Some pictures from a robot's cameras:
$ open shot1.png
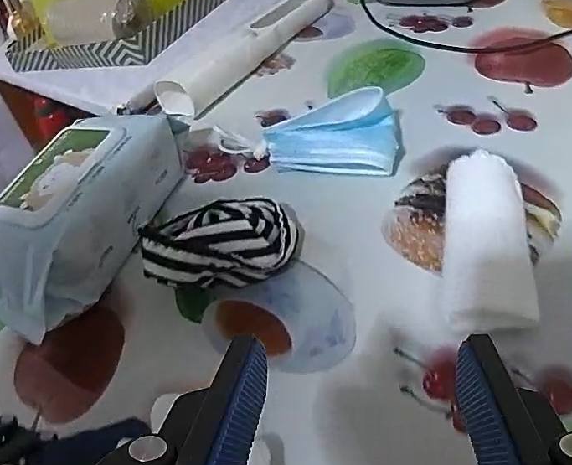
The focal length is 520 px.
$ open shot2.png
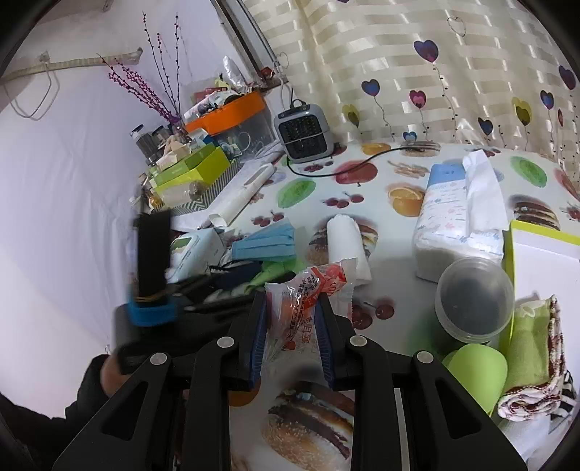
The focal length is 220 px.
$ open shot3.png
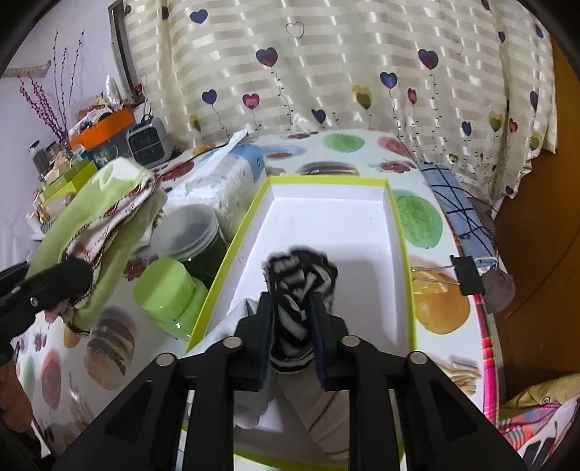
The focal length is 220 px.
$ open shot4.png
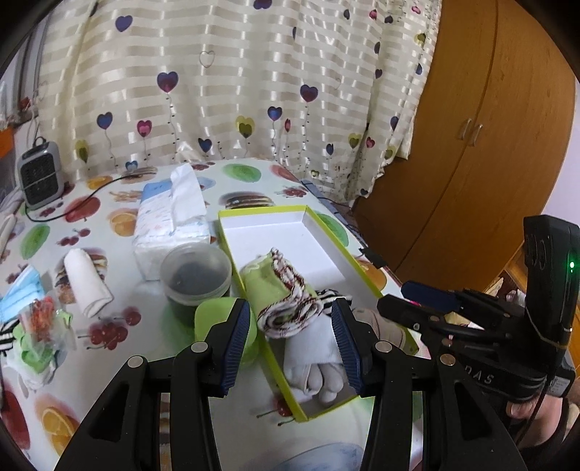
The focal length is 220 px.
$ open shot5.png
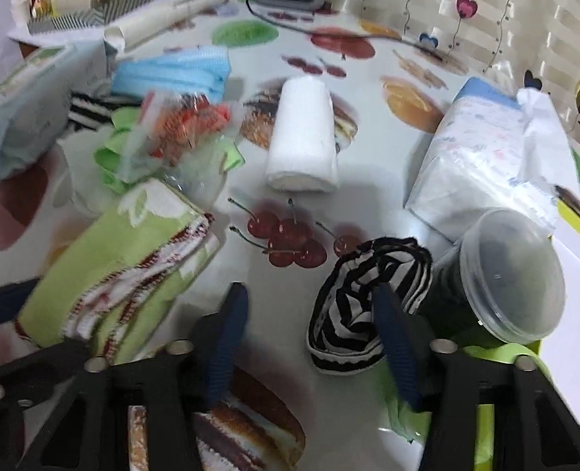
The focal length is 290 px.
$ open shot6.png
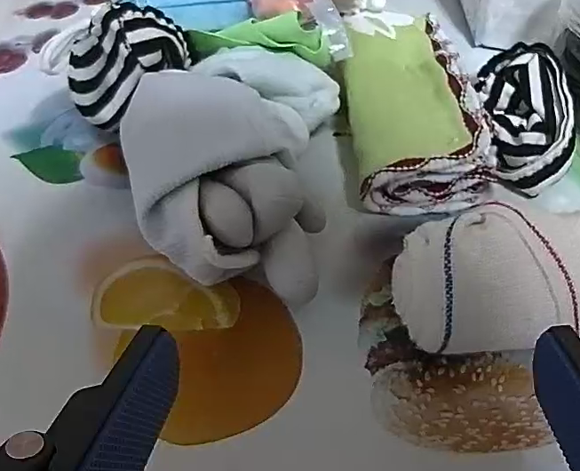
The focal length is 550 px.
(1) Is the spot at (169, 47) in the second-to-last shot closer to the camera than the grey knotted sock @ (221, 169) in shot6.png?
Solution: Nope.
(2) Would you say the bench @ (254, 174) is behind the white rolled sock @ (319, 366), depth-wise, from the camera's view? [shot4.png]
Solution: Yep.
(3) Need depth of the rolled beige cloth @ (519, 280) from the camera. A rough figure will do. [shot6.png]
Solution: 6 inches.
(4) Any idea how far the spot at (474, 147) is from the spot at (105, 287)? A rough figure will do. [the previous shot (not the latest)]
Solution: 8 inches.
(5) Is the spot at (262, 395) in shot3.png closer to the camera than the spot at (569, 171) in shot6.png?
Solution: Yep.
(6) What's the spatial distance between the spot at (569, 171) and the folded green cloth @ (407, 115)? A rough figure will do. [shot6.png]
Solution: 3 inches.
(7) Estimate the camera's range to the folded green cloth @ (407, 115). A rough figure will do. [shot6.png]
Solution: 8 inches.
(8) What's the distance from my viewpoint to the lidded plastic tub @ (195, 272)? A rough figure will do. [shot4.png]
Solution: 7 inches.
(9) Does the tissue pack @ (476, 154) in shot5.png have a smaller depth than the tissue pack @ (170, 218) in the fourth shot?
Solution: Yep.
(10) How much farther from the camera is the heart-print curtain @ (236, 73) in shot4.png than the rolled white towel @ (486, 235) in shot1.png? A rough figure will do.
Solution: 9 inches.
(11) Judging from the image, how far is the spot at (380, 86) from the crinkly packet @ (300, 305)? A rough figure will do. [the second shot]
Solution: 22 inches.
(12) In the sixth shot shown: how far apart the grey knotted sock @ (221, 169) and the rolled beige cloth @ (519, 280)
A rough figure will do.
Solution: 4 inches.
